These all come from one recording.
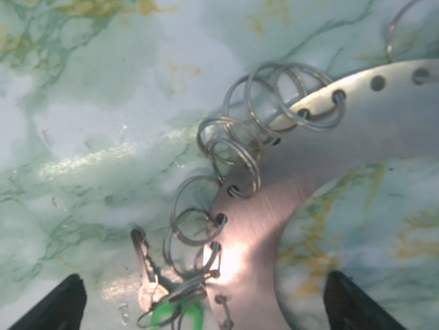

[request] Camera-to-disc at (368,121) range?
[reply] The depth is 0.085 meters.
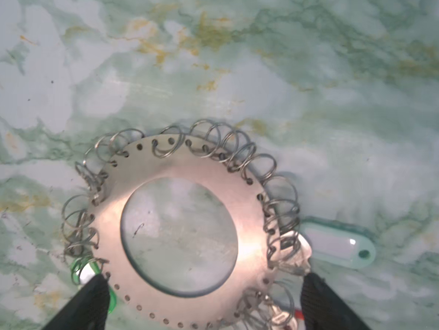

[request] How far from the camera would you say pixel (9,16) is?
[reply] 0.157 meters.
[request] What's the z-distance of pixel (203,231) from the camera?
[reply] 0.178 meters.
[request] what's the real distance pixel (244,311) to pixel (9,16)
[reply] Best guess: 0.254 meters.
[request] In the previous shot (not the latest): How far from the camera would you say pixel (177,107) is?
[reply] It's about 0.088 meters away.
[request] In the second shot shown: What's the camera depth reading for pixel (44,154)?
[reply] It's about 0.180 meters away.
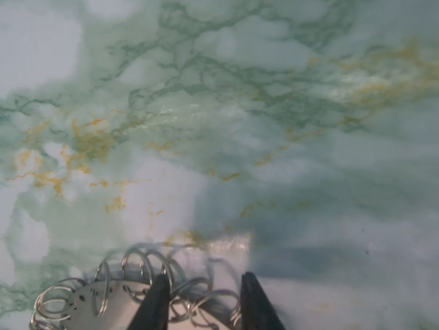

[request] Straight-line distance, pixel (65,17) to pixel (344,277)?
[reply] 0.140 meters
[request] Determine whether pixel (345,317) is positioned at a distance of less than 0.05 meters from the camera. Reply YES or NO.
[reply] NO
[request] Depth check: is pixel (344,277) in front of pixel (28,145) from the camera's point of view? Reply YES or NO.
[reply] YES
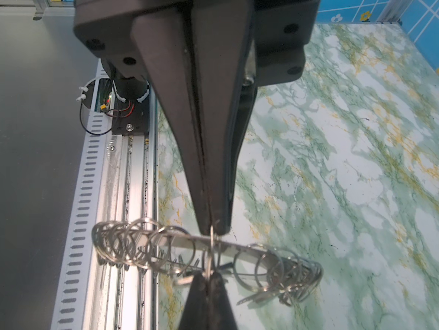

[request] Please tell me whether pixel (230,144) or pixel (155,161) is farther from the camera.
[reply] That's pixel (155,161).
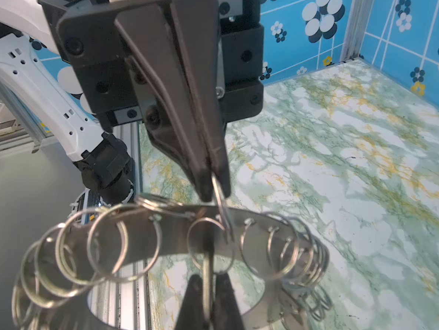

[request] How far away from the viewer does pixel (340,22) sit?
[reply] About 0.769 meters.
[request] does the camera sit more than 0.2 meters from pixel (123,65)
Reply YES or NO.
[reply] NO
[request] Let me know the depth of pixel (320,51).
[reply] It's 0.819 meters away.
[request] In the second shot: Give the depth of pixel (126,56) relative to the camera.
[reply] Pixel (126,56) sits about 0.153 meters away.
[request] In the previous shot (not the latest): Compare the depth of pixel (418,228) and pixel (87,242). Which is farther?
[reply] Pixel (418,228) is further away.
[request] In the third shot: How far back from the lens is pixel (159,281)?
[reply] About 0.102 meters.
